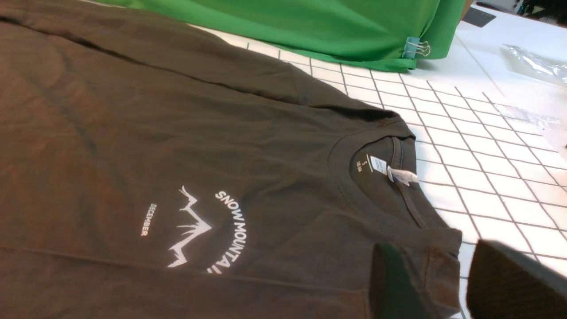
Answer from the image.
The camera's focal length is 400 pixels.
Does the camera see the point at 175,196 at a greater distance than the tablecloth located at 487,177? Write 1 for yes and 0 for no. 0
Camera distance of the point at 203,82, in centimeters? 47.8 centimeters
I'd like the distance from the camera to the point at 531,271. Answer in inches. 3.6 inches
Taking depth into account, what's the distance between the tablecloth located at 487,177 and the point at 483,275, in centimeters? 39.8 centimeters
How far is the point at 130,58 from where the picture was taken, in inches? 19.0 inches
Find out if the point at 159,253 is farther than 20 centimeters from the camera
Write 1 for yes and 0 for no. 1
